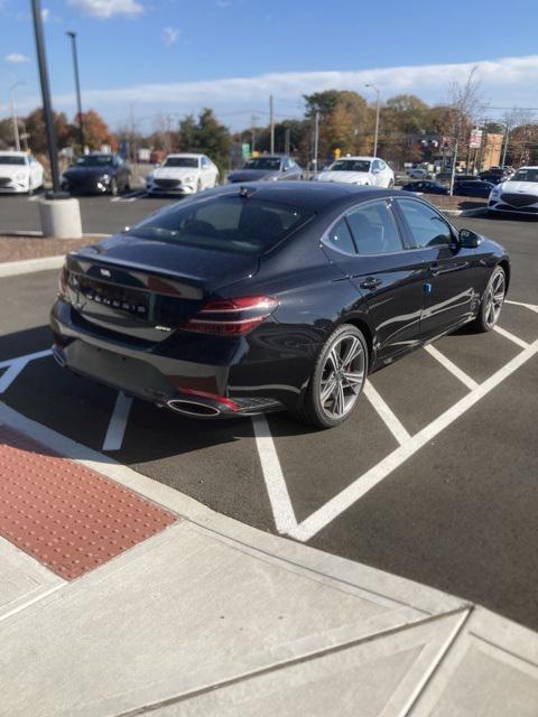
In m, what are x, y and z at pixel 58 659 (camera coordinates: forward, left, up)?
(2.35, 0.78, -1.12)

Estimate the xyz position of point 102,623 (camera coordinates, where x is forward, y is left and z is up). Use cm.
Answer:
(252, 66, -106)

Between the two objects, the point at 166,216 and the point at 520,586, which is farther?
the point at 166,216

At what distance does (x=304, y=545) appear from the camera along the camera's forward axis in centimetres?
307

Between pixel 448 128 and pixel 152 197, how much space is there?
15.4 meters

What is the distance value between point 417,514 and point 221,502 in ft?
3.43

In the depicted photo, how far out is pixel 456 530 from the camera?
3186 millimetres

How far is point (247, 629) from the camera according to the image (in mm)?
2498

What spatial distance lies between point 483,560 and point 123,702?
5.59 ft

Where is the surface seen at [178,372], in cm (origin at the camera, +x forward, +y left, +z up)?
(353, 50, -8)

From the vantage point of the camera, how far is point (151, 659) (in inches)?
92.7

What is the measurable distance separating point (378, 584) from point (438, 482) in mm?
1062

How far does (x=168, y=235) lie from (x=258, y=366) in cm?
128

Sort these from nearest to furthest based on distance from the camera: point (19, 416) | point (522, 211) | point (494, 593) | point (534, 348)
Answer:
1. point (494, 593)
2. point (19, 416)
3. point (534, 348)
4. point (522, 211)

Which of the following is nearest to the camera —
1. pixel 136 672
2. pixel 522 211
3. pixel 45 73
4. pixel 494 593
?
pixel 136 672

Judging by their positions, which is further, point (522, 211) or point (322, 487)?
point (522, 211)

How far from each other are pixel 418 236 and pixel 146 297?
2.50m

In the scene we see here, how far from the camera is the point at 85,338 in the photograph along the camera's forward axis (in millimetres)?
3932

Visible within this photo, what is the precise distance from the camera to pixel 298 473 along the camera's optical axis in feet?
12.3

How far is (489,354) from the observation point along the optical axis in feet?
19.5

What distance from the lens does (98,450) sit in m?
3.96

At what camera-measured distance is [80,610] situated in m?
2.59

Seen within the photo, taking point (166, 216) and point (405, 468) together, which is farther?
point (166, 216)
